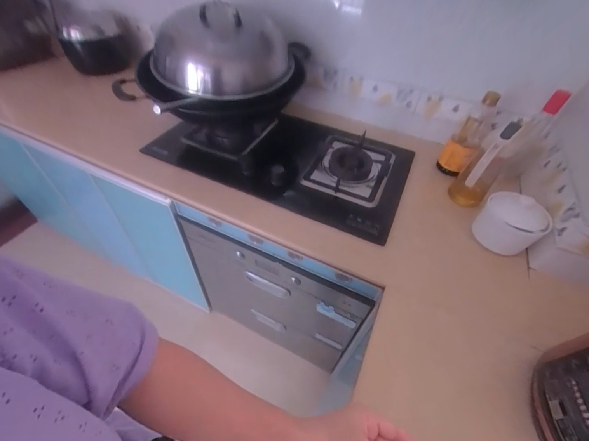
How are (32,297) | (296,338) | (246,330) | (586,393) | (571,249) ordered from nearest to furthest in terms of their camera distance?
(32,297) → (586,393) → (571,249) → (296,338) → (246,330)

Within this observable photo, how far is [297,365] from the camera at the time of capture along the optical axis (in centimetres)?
125.6

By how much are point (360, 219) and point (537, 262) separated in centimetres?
37.8

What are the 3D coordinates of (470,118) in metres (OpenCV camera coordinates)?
(0.426, -0.248, 0.683)

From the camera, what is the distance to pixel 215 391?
30.5 cm

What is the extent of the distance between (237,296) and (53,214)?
87.7cm

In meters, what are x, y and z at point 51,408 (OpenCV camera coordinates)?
(-0.162, 0.126, 0.188)

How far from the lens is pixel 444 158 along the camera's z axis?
0.79 metres

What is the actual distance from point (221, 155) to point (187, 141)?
122 mm

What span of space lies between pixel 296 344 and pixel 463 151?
2.731 feet

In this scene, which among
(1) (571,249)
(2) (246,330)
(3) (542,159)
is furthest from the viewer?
(2) (246,330)

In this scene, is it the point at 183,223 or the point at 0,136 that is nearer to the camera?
the point at 183,223

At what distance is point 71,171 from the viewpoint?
3.624ft

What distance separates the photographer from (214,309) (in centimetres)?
125.5

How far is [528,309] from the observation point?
2.020ft

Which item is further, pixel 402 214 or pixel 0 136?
pixel 0 136

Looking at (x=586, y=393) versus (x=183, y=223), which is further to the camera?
(x=183, y=223)

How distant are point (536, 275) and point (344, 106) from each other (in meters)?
0.70

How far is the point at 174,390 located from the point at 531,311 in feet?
2.34

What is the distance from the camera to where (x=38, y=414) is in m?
0.18

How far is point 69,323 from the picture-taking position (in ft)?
0.72

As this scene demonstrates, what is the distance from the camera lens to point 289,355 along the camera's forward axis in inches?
50.01

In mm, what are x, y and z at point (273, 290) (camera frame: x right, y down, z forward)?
(-62, 210, 840)
